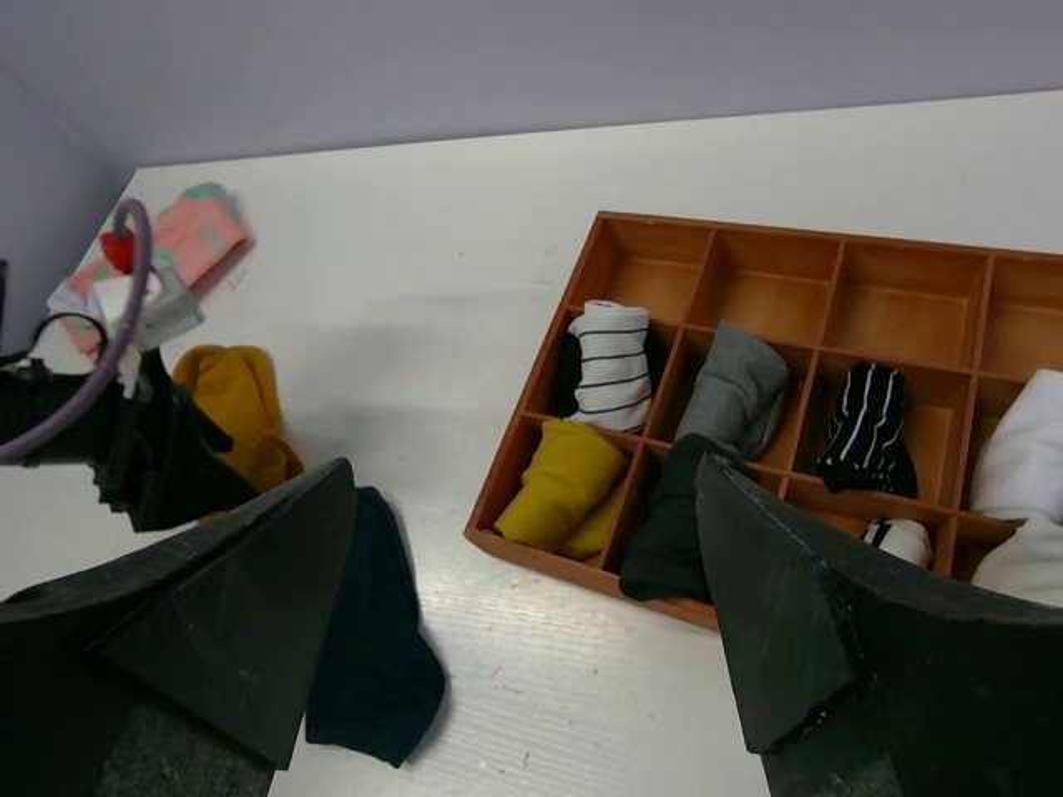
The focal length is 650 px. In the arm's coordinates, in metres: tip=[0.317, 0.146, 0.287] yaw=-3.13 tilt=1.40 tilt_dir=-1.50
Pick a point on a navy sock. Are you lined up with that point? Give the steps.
Navy sock: at (374, 631)
Spot straight below the gripper: (680, 650)
Gap right in the image ~ -0.195 m
Gap up in the image ~ 0.015 m
Image right, in the arm's axes = (cos(yaw), sin(yaw)) = (cos(-3.13), sin(-3.13)) = (-1.000, -0.012)
Image up, in the arm's axes = (-sin(yaw), cos(yaw)) = (0.012, -1.000)
Move = gap right * image right + gap up * image up = -0.195 * (-1.000, -0.012) + 0.015 * (0.012, -1.000) = (0.195, -0.013) m
New position = tip + move = (0.317, 0.146) + (0.195, -0.013) = (0.512, 0.133) m
Distance to move = sqrt(0.195**2 + (-0.013)**2) = 0.195 m
Lined up (within 0.02 m)? 0.195 >= 0.02, so no
